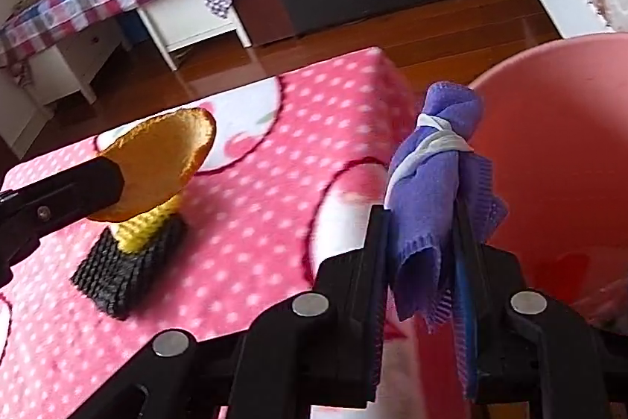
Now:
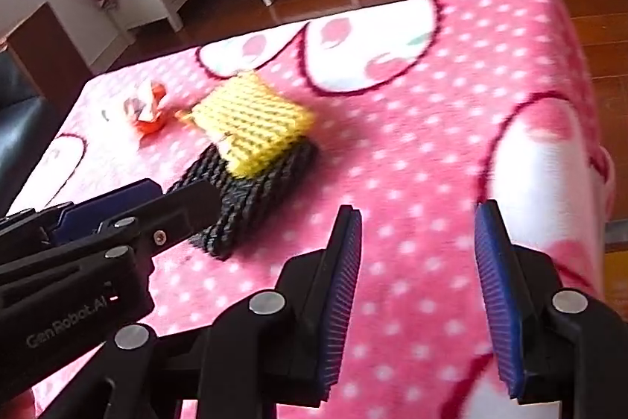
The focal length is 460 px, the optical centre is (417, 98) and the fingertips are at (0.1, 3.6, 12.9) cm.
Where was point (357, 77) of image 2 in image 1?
[218, 157]
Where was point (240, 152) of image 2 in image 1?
[126, 232]
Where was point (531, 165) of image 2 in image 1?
[342, 226]
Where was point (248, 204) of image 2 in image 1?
[135, 274]
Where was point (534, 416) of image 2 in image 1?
out of view
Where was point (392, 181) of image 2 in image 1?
[242, 246]
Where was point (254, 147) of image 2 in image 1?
[135, 227]
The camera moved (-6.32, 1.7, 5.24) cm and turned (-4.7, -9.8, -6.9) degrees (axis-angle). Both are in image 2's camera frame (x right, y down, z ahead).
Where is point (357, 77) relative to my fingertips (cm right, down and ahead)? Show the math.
Match in image 1: (218, 157)
Lens distortion: too large to triangulate
Estimated depth ~ 33.4 cm
Right of the camera = (x - centre x) * depth / focal length = (357 - 417) * 33.4 / 460 = -4.4 cm
Down from the camera = (y - centre y) * depth / focal length = (77 - 98) * 33.4 / 460 = -1.5 cm
Offset = (right, down, depth) - fingertips = (-4.4, -1.5, 33.4) - (0.1, 3.6, 12.9) = (-4.5, -5.1, 20.5) cm
Between the fingers? no
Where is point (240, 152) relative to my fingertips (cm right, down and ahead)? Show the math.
Match in image 1: (126, 232)
Lens distortion: too large to triangulate
Estimated depth ~ 25.9 cm
Right of the camera ~ -10.5 cm
Down from the camera ~ 3.2 cm
Offset = (right, down, depth) - fingertips = (-10.5, 3.2, 25.9) - (0.1, 3.6, 12.9) = (-10.6, -0.4, 13.0) cm
Between the fingers? no
